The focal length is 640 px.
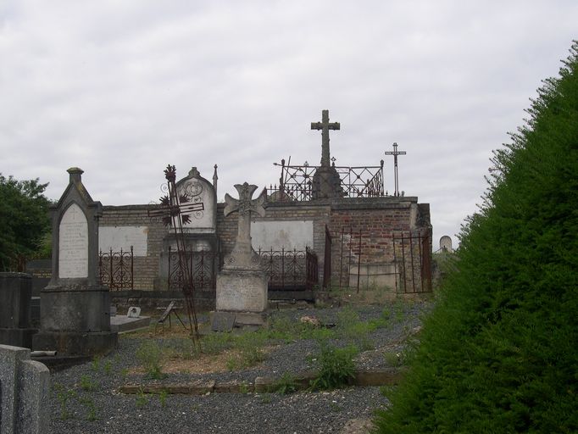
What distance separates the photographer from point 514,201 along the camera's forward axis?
1.97 metres

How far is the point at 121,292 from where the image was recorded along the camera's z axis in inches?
588

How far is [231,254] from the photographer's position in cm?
1204

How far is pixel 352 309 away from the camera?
12711mm

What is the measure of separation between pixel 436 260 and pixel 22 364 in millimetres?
13796

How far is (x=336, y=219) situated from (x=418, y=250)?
2.25 metres

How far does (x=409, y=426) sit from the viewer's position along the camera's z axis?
2.08 m

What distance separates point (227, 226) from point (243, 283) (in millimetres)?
5183

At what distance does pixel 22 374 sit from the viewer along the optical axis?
307cm

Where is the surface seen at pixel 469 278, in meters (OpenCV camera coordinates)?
(0.58, 0.20, 2.04)

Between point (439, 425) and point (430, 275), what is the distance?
490 inches

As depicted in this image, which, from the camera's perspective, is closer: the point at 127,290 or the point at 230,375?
the point at 230,375

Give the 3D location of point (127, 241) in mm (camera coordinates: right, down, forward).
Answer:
(-4372, 654, 17250)

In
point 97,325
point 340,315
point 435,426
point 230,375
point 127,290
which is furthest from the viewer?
point 127,290

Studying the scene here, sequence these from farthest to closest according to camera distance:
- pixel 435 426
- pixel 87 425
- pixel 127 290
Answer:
pixel 127 290
pixel 87 425
pixel 435 426

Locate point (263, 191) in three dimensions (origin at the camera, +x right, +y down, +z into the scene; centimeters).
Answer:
(-51, -51, 1298)

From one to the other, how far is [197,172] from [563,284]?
49.6 feet

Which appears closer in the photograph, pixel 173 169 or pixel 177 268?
pixel 173 169

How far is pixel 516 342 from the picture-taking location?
1.81 metres

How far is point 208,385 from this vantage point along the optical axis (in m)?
6.29

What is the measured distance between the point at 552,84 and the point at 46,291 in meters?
8.40

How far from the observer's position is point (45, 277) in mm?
15523

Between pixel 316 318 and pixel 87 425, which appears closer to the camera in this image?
pixel 87 425
